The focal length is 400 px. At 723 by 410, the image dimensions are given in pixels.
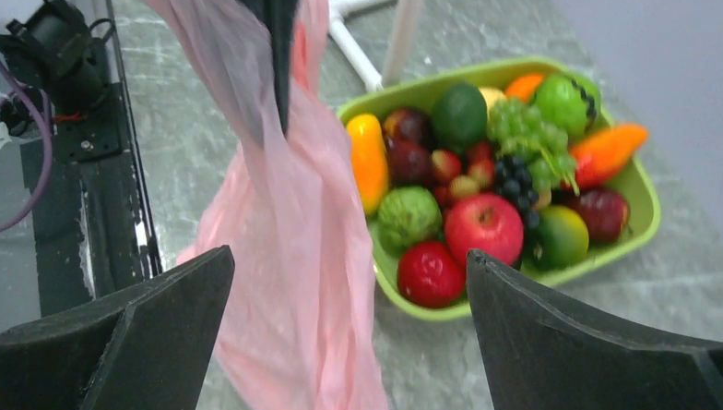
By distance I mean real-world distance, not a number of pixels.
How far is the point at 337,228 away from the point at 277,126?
6.7cm

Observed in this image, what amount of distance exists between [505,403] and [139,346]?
93 mm

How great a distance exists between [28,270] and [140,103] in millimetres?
246

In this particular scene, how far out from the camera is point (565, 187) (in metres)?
0.459

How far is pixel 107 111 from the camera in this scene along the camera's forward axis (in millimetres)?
526

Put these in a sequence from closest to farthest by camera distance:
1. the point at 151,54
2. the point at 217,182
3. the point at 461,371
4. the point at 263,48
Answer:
the point at 263,48
the point at 461,371
the point at 217,182
the point at 151,54

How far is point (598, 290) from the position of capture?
1.630ft

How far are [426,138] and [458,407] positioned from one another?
307 mm

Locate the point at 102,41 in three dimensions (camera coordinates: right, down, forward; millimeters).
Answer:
(-373, -236, 573)

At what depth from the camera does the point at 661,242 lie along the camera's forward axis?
53.0cm

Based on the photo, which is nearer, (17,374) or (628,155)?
(17,374)

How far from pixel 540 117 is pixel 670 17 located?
279 mm

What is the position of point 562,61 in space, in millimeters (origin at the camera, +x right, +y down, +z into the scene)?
(324, -232, 644)

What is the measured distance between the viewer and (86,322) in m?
0.078

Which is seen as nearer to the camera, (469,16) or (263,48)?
(263,48)

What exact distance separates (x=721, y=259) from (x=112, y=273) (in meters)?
0.769

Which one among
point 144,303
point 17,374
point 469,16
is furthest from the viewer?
point 469,16

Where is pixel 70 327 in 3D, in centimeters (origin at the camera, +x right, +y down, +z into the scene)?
(-5.5, 2.3, 7.4)

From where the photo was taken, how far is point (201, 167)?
51.7 cm

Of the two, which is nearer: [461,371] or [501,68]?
[461,371]

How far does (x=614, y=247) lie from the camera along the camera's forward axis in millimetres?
450

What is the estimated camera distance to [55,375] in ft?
0.213

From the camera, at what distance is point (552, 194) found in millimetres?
491
